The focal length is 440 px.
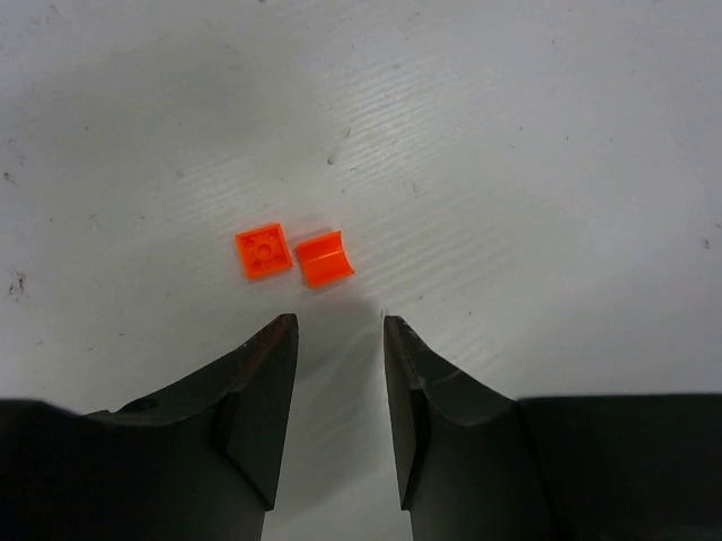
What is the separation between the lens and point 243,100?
0.508ft

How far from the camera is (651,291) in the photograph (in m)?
0.19

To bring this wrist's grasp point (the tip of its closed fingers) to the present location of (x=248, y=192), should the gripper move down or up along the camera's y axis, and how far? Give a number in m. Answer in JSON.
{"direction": "up", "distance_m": 0.046}

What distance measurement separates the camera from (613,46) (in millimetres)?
189

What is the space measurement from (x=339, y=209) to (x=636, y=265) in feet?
0.42

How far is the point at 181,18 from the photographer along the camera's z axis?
152mm

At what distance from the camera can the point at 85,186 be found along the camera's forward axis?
5.63 inches

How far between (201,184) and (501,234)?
0.11 meters

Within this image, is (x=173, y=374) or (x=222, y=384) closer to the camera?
(x=222, y=384)

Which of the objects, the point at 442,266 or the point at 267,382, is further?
the point at 442,266

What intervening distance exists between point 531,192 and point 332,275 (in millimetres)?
89

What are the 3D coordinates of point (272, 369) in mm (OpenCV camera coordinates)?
(-22, 23, 108)

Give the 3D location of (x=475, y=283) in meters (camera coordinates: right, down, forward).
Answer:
(0.043, 0.003, 0.170)

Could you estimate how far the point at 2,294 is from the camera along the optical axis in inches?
5.39

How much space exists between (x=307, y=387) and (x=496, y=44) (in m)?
0.15

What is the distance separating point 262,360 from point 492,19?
0.16 meters

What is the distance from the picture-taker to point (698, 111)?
0.20 metres

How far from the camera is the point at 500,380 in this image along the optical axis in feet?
0.56

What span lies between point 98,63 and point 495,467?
170 millimetres

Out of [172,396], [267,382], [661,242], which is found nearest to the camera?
[172,396]

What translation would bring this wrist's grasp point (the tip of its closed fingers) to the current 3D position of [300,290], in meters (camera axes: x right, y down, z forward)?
(-0.016, -0.011, 0.007)

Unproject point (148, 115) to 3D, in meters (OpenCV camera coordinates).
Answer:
(-0.073, -0.055, 0.148)

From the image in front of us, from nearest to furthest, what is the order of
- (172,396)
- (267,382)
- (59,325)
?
(172,396) < (267,382) < (59,325)

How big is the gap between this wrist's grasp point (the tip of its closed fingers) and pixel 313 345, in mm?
16

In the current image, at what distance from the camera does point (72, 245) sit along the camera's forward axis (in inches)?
5.57

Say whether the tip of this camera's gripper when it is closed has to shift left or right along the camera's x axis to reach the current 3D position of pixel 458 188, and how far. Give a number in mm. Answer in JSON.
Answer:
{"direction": "right", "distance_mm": 42}

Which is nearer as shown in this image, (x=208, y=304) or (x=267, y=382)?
(x=267, y=382)
